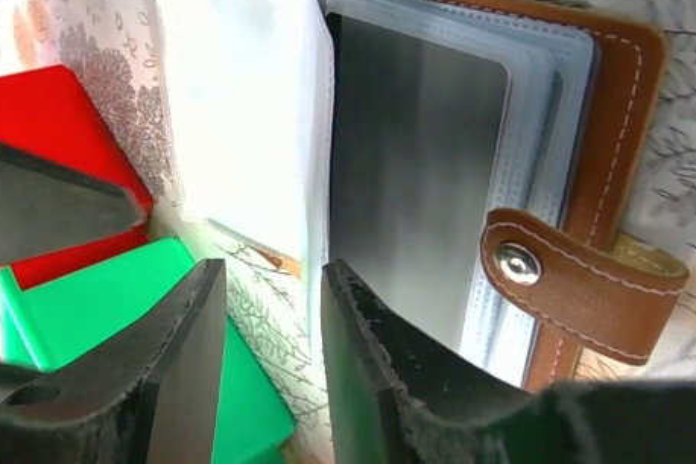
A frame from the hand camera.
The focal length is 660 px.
Prompt: The gripper must shift which way to line up with the card holder at (575, 271), left or right?
Response: Going by the photo, right.

